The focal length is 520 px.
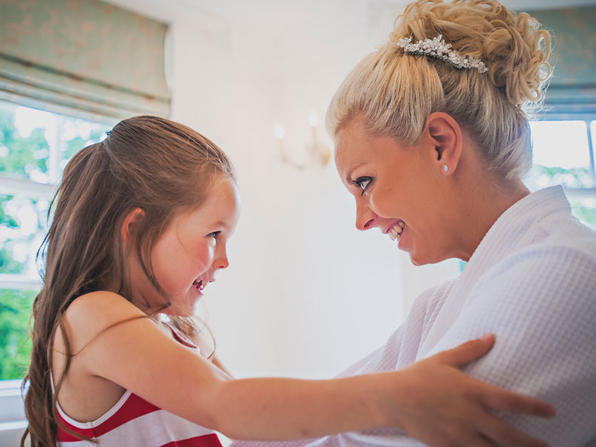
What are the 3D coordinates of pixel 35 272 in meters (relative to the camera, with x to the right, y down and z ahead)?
(-1.46, 0.27, 2.84)

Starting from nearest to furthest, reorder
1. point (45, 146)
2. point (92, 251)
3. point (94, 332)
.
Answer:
point (94, 332), point (92, 251), point (45, 146)

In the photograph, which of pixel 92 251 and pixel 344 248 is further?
pixel 344 248

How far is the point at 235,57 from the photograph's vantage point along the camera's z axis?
385cm

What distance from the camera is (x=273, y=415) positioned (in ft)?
2.53

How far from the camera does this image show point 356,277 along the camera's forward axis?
344cm

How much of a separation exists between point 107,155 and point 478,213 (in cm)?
90

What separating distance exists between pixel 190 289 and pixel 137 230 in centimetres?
24

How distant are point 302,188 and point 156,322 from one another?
2693 mm

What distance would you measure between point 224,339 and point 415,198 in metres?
2.51

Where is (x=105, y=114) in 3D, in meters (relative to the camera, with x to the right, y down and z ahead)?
(-1.15, -0.65, 3.05)

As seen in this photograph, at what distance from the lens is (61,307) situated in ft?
3.61

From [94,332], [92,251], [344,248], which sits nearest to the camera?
[94,332]

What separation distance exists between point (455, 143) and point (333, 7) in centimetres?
285

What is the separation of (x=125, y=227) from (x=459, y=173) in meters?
0.78

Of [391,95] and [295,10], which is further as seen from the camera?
[295,10]

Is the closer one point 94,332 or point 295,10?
point 94,332

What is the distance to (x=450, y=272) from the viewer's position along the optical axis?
3221 mm

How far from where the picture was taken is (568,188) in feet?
10.7

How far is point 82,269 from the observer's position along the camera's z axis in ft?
3.87

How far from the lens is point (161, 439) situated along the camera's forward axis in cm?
108

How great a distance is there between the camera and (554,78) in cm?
321

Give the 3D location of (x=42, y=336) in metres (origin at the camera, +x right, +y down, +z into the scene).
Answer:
(-0.57, 0.25, 1.13)
